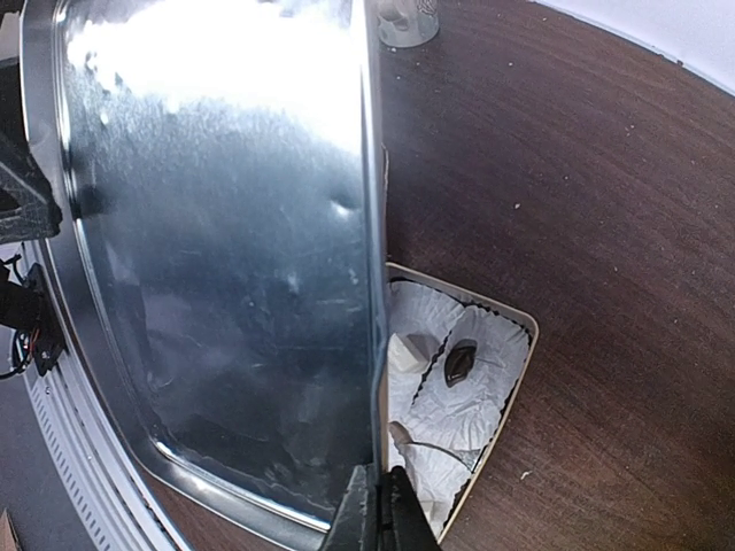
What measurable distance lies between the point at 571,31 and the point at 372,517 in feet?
1.642

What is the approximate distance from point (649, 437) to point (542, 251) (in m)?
0.164

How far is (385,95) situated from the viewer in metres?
0.383

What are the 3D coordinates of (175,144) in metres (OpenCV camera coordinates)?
(-0.063, -0.041, 0.109)

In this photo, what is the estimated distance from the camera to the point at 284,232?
0.110 meters

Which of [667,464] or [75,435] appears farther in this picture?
[75,435]

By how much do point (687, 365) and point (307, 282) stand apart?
0.926 ft

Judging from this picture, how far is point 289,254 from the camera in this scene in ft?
0.368

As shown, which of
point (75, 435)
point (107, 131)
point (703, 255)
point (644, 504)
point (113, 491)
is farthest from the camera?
point (75, 435)

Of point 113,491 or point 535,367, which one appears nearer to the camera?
point 535,367

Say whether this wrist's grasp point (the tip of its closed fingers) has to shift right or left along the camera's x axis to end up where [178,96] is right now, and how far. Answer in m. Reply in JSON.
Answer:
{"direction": "left", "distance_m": 0.063}

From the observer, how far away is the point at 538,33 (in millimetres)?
367

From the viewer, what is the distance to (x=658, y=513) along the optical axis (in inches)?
7.40

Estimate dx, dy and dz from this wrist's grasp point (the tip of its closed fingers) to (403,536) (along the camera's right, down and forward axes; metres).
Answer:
(0.004, -0.006, -0.032)

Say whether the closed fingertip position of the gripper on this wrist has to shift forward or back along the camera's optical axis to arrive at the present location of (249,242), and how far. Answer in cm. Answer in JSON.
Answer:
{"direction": "forward", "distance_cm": 2.2}

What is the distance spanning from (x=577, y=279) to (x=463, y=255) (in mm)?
91

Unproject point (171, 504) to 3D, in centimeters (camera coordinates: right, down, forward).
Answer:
(-18.6, 21.4, 28.3)

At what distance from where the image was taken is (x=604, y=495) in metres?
0.207

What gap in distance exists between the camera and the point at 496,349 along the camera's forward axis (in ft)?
0.847

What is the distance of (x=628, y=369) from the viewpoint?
0.233 meters

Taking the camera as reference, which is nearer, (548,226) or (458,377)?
(458,377)

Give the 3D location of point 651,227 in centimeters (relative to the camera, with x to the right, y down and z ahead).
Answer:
(22.9, -3.7, 26.3)

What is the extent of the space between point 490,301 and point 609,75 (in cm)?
28.6

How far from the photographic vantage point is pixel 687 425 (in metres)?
0.204

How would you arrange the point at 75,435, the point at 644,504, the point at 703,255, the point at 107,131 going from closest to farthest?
the point at 107,131
the point at 644,504
the point at 703,255
the point at 75,435

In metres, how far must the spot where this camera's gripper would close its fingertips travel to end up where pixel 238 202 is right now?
0.088

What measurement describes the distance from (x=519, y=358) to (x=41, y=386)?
0.566 m
